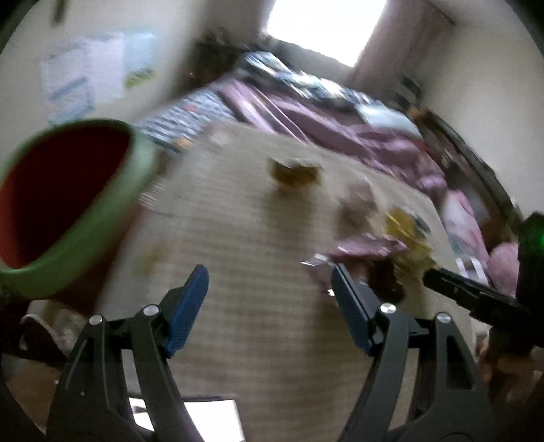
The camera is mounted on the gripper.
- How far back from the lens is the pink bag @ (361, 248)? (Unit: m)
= 0.198
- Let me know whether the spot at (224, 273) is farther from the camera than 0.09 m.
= Yes.
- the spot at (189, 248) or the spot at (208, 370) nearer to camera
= spot at (208, 370)
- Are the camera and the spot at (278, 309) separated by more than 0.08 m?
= Yes.
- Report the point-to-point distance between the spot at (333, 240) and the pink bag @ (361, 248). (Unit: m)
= 0.050
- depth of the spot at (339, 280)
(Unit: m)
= 0.100
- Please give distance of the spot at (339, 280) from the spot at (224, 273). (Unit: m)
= 0.115
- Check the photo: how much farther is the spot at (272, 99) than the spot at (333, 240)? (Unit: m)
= 0.974
